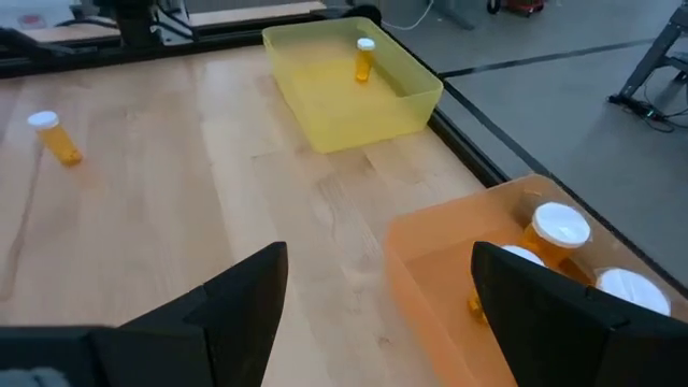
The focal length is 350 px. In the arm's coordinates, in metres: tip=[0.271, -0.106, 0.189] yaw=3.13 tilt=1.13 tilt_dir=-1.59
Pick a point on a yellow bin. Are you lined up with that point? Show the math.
Yellow bin: at (352, 113)
Going straight down, the gripper lands: below the picture
Gap right in the picture: about 0.000 m
Gap up in the picture: about 0.297 m
Picture right, in the arm's axes = (cos(yaw), sin(yaw)) = (cos(3.13), sin(3.13)) = (-1.000, 0.012)
Picture up, in the arm's axes = (-sin(yaw), cos(yaw)) = (-0.012, -1.000)
Move = gap right * picture right + gap up * picture up = 0.000 * (-1.000, 0.012) + 0.297 * (-0.012, -1.000) = (-0.004, -0.297) m
Goal = tip + move = (0.271, -0.106) + (-0.004, -0.297) = (0.267, -0.403) m
Length of the move = sqrt((-0.004)^2 + (-0.297)^2) = 0.297 m
Lined up (within 0.02 m)? 0.297 >= 0.02, so no
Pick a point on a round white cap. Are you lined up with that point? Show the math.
Round white cap: at (560, 224)
Going straight down, the gripper lands: below the picture
Gap right in the picture: about 0.179 m
Gap up in the picture: about 0.129 m
Picture right, in the arm's axes = (cos(yaw), sin(yaw)) = (cos(3.13), sin(3.13)) = (-1.000, 0.012)
Picture up, in the arm's axes = (-sin(yaw), cos(yaw)) = (-0.012, -1.000)
Move = gap right * picture right + gap up * picture up = 0.179 * (-1.000, 0.012) + 0.129 * (-0.012, -1.000) = (-0.181, -0.127) m
Goal = tip + move = (0.271, -0.106) + (-0.181, -0.127) = (0.090, -0.233) m
Length of the move = sqrt((-0.181)^2 + (-0.127)^2) = 0.221 m
Lined up (within 0.02 m)? 0.221 >= 0.02, so no
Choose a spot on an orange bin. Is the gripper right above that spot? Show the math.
Orange bin: at (433, 234)
Going straight down, the gripper lands: below the picture
Gap right in the picture: about 0.077 m
Gap up in the picture: about 0.143 m
Picture right, in the arm's axes = (cos(yaw), sin(yaw)) = (cos(3.13), sin(3.13)) = (-1.000, 0.012)
Picture up, in the arm's axes = (-sin(yaw), cos(yaw)) = (-0.012, -1.000)
Move = gap right * picture right + gap up * picture up = 0.077 * (-1.000, 0.012) + 0.143 * (-0.012, -1.000) = (-0.079, -0.142) m
Goal = tip + move = (0.271, -0.106) + (-0.079, -0.142) = (0.192, -0.248) m
Length of the move = sqrt((-0.079)^2 + (-0.142)^2) = 0.162 m
Lined up (within 0.02 m)? 0.162 >= 0.02, so no
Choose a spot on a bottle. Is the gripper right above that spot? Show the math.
Bottle: at (44, 122)
Going straight down, the gripper lands: below the picture
Gap right in the picture: about -0.339 m
Gap up in the picture: about 0.257 m
Picture right, in the arm's axes = (cos(yaw), sin(yaw)) = (cos(3.13), sin(3.13)) = (-1.000, 0.012)
Picture up, in the arm's axes = (-sin(yaw), cos(yaw)) = (-0.012, -1.000)
Move = gap right * picture right + gap up * picture up = -0.339 * (-1.000, 0.012) + 0.257 * (-0.012, -1.000) = (0.336, -0.261) m
Goal = tip + move = (0.271, -0.106) + (0.336, -0.261) = (0.607, -0.367) m
Length of the move = sqrt(0.336^2 + (-0.261)^2) = 0.425 m
Lined up (within 0.02 m)? 0.425 >= 0.02, so no
